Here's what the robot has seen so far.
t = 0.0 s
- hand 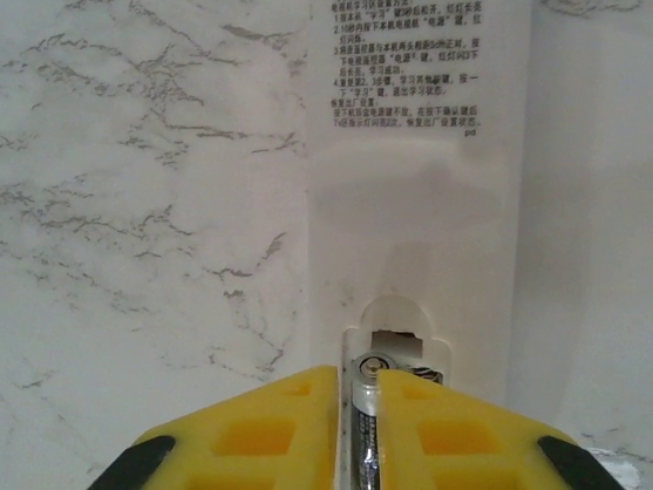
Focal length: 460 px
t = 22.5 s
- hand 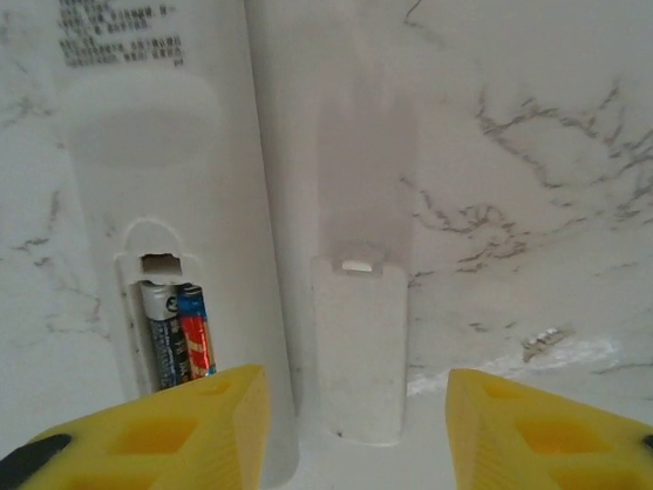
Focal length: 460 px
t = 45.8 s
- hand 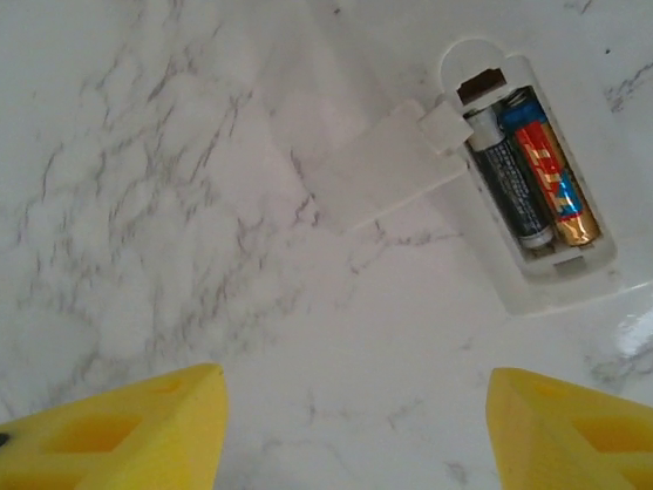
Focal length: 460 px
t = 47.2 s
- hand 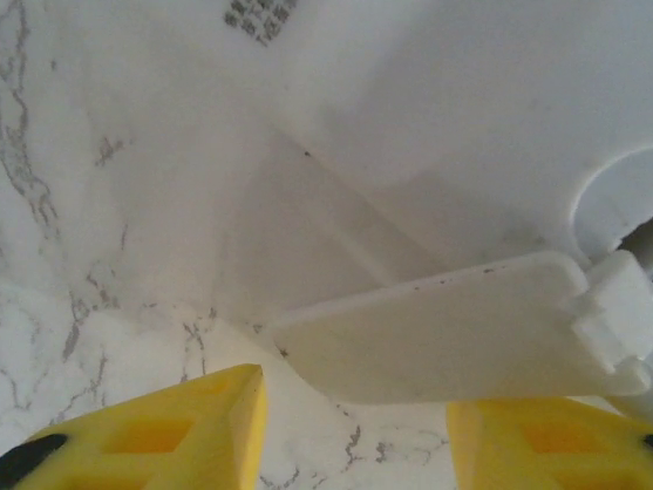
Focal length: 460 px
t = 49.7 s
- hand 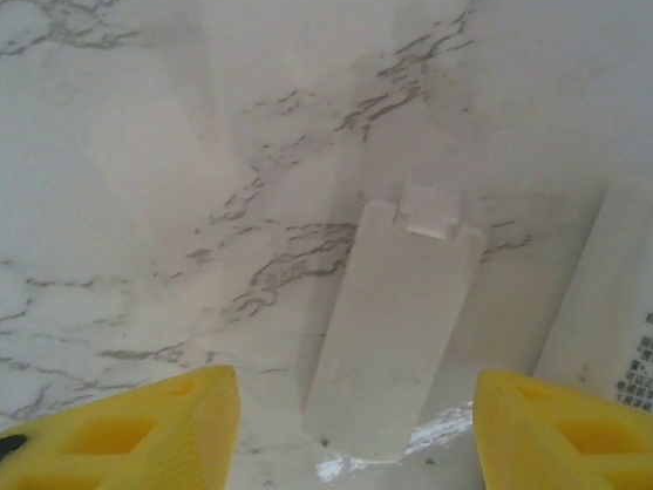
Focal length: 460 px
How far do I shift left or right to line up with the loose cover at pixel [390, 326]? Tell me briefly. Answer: Roughly 0.7 cm to the right.
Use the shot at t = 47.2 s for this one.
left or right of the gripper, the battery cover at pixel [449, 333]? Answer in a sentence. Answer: I'd say right.
